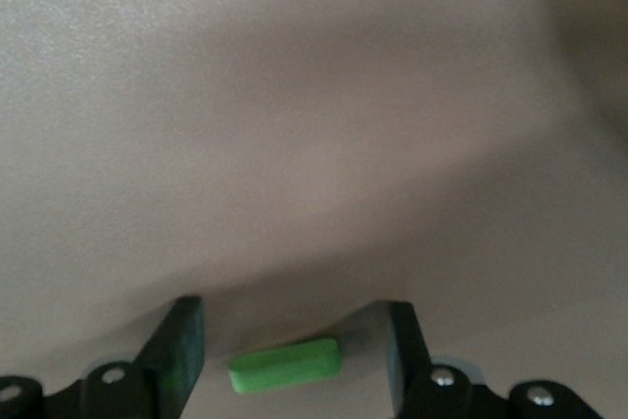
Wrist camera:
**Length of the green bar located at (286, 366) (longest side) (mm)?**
~33 millimeters

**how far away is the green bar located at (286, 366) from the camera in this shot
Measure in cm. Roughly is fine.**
~15 centimeters

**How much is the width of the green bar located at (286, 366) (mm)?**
~11 millimeters

